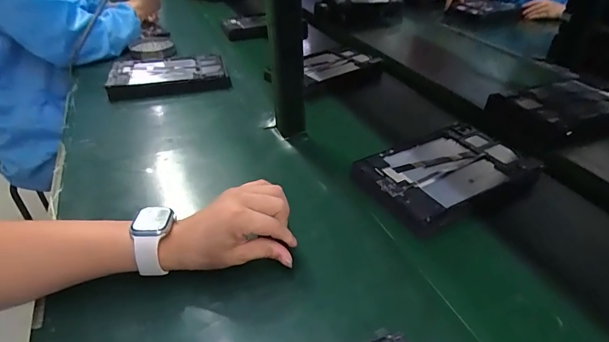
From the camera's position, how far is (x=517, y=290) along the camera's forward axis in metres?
0.414

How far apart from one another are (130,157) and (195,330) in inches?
13.06

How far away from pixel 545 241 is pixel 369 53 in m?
0.576

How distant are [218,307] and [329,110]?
464 mm

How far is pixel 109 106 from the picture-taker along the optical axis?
0.743 m

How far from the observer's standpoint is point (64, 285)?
38.3 centimetres

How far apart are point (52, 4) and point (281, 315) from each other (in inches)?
30.43

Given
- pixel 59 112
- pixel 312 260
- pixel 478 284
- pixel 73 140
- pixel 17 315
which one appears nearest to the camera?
pixel 478 284

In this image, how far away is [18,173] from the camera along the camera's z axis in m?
0.982

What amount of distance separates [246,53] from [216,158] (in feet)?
1.607

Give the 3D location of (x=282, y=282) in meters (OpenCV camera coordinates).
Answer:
(-0.025, 0.127, 0.431)

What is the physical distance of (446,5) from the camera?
126.6cm

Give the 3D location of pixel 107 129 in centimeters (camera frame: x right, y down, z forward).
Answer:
(-34.8, -7.4, 66.9)

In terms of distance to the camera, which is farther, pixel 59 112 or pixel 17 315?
pixel 17 315

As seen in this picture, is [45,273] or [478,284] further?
[478,284]

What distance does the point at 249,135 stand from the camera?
2.204 ft

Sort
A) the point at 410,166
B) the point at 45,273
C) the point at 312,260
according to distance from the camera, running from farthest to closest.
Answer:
the point at 410,166 → the point at 312,260 → the point at 45,273

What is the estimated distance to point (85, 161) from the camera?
0.577 meters

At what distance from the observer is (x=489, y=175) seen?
1.790 feet

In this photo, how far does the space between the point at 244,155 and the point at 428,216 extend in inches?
11.81

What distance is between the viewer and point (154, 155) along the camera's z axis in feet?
1.989

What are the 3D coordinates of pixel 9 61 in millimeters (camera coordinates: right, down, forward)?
(-646, -239, 829)

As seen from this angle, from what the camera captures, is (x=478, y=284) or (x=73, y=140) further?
(x=73, y=140)
